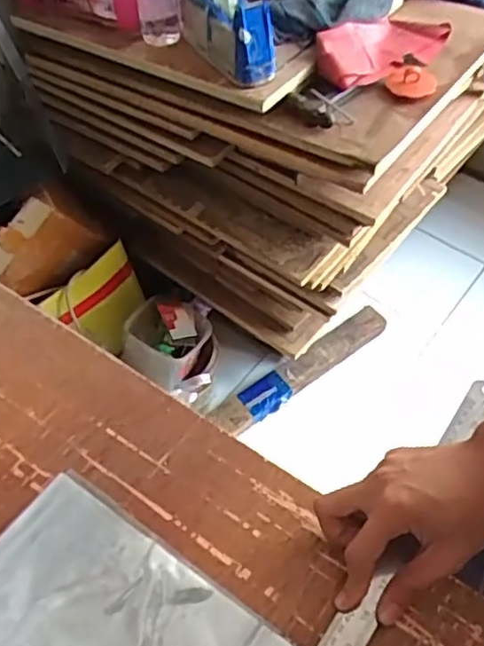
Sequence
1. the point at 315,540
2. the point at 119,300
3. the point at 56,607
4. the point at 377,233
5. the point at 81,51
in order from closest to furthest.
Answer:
1. the point at 56,607
2. the point at 315,540
3. the point at 81,51
4. the point at 377,233
5. the point at 119,300

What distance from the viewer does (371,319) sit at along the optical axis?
1571 mm

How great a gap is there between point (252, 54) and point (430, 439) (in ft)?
3.652

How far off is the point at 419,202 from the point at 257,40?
1.785 ft

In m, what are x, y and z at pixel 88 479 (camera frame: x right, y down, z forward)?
(-0.116, 0.118, 0.476)

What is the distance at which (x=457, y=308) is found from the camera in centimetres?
168.6

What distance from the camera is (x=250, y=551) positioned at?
0.454 metres

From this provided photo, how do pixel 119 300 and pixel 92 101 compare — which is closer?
pixel 92 101

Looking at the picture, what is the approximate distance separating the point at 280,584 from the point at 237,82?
693 mm

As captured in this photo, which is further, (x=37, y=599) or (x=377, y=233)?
(x=377, y=233)

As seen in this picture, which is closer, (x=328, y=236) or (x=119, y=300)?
(x=328, y=236)

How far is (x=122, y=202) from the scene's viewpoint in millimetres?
1265

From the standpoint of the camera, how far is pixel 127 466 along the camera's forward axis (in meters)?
0.485

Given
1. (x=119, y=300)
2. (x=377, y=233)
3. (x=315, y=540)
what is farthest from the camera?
(x=119, y=300)

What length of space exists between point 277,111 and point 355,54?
0.480 feet

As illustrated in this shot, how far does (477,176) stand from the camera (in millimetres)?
1717

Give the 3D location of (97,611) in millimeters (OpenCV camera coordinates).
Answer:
(-96, 192, 418)

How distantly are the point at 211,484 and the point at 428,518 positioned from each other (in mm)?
158

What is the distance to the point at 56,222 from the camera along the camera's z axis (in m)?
1.139

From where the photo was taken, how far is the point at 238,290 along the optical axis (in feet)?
4.337

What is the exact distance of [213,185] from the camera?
112.6 cm

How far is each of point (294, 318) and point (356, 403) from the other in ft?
1.494

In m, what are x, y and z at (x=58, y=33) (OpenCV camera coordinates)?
(-0.294, -0.460, 1.040)
